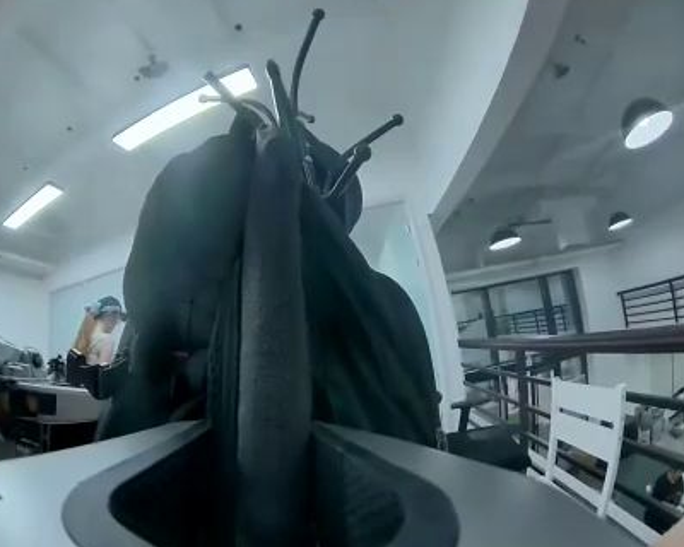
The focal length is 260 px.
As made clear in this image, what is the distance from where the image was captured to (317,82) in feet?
7.26

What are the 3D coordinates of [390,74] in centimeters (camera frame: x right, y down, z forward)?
(55.4, -185.6, 222.7)

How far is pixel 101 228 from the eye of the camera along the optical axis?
8.769 ft

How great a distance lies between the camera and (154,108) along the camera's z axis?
6.464ft

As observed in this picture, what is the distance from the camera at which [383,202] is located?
2548mm

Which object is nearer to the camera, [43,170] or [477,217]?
[43,170]

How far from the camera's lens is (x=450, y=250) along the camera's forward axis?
16.670 ft

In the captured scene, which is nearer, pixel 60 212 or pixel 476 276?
pixel 60 212

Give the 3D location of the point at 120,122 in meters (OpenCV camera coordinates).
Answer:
(-2.198, -1.735, 1.908)

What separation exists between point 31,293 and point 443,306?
572.5 cm

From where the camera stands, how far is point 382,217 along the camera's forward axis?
270.6 centimetres

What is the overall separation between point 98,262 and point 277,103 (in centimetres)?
377.6

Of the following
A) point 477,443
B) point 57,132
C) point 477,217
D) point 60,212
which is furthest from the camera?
point 477,217

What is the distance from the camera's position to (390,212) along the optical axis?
2.66 m

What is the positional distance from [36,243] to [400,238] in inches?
214.94

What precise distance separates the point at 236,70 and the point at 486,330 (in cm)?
615.8

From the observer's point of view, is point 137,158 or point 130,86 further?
point 137,158

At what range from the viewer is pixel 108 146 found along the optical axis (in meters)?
2.03

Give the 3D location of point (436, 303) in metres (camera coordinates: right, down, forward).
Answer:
(0.841, 0.250, 2.326)

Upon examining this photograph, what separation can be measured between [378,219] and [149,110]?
2.64m

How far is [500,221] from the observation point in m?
4.72

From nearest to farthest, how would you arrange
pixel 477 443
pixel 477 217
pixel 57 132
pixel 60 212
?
pixel 477 443 → pixel 57 132 → pixel 60 212 → pixel 477 217

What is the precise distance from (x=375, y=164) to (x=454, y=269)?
3418 millimetres
